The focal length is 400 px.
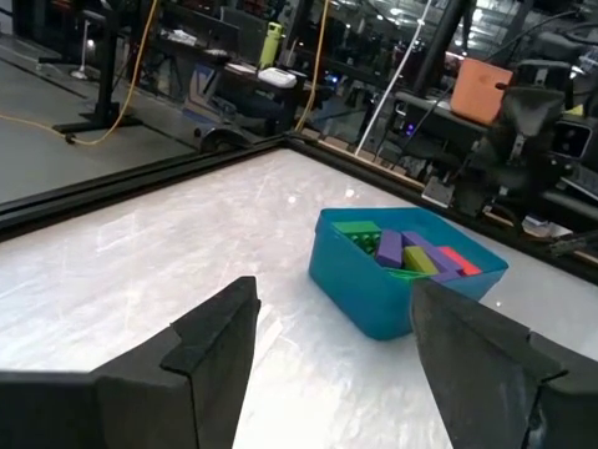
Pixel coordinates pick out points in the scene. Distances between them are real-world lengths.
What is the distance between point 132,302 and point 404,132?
1.01 meters

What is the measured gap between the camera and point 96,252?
34.3 cm

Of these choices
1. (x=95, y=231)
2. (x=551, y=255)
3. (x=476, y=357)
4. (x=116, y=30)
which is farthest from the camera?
(x=116, y=30)

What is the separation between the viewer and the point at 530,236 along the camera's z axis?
29.94 inches

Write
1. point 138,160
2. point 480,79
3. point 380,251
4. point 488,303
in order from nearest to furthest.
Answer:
point 380,251 → point 488,303 → point 480,79 → point 138,160

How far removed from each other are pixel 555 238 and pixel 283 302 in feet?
1.95

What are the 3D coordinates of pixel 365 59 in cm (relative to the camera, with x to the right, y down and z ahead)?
(49.8, -124.2, 305.7)

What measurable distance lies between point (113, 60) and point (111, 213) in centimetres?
305.6

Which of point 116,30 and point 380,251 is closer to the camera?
point 380,251

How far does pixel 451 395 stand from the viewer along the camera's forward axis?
83 mm

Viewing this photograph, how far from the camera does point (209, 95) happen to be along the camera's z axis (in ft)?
11.94

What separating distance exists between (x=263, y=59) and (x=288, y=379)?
99.87 inches

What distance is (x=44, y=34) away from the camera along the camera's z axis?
4.64 metres

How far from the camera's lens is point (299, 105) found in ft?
8.12

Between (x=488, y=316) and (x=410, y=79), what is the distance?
121.5cm

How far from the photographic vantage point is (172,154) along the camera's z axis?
3.14 m

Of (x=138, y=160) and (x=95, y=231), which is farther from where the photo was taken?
(x=138, y=160)

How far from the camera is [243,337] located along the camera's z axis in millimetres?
86

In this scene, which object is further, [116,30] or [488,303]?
[116,30]

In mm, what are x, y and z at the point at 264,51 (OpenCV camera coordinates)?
(-217, -1080, 2527)

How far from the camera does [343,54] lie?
3.10 meters

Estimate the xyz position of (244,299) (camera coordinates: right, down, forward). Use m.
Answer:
(-0.012, 0.017, 0.089)

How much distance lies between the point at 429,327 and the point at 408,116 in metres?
1.13
